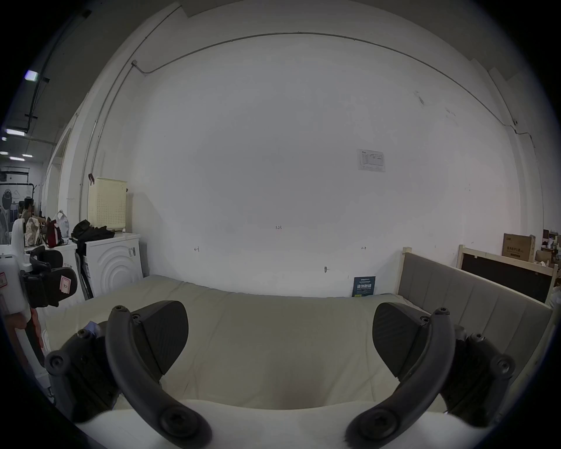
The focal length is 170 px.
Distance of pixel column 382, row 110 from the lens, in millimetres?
1003 mm

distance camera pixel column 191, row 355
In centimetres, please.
43.7 cm

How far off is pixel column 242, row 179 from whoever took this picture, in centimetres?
113.9 cm

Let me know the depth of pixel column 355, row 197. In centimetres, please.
106.8 cm

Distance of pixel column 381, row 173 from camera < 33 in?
No

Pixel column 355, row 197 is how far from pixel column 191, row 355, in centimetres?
126.6 cm

